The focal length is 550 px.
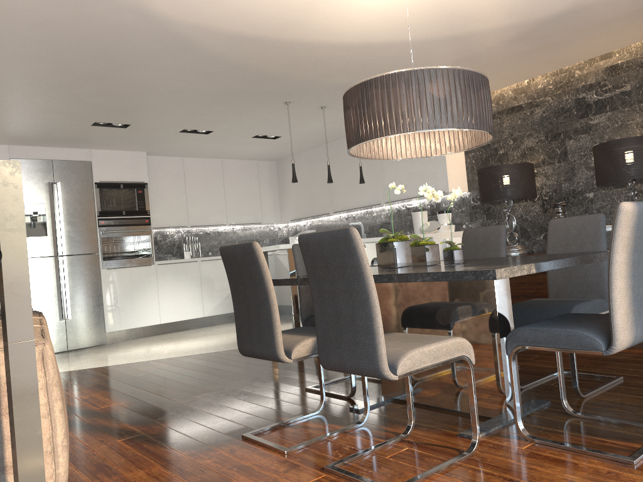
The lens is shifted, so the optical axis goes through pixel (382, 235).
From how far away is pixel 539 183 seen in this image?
19.5ft

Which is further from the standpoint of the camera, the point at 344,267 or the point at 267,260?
the point at 267,260

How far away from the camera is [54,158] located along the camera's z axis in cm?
678

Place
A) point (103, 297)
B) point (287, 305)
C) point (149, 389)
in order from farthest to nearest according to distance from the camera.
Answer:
1. point (287, 305)
2. point (103, 297)
3. point (149, 389)

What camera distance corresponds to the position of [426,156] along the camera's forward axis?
340 cm

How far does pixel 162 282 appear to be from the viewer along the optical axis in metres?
7.52

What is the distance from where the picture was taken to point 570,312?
2.86 m

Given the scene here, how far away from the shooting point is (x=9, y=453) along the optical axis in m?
1.99

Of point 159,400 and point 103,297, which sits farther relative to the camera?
point 103,297

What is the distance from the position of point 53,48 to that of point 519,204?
457cm

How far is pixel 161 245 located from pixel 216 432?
5825 mm

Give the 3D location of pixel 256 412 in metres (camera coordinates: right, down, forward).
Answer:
(-0.73, 1.03, 3.21)

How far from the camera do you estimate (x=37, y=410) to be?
177 centimetres

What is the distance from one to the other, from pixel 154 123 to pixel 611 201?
4.90 metres

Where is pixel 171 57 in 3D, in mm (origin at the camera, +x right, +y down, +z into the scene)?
(-1627, -1374, 4259)

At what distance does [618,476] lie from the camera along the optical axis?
1944mm

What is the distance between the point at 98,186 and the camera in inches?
280

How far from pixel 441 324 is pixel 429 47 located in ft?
8.64

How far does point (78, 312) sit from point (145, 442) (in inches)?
186

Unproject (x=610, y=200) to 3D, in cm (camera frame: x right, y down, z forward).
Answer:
(223, -34, 539)

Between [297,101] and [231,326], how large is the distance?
3.50 metres

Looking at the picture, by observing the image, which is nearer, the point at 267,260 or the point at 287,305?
the point at 267,260

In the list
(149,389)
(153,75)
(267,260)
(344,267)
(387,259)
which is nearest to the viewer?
(344,267)
